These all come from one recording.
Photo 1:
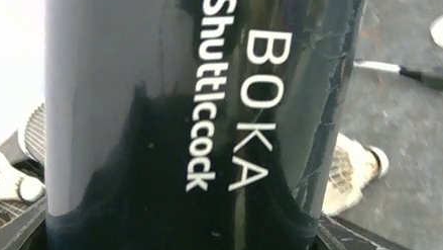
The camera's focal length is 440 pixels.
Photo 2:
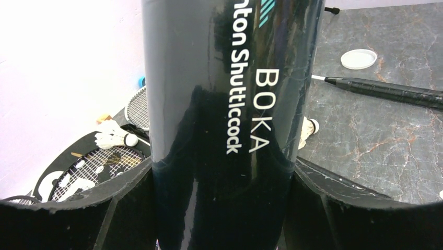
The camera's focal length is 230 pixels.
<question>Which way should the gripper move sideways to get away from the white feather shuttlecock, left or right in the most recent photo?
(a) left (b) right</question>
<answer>b</answer>
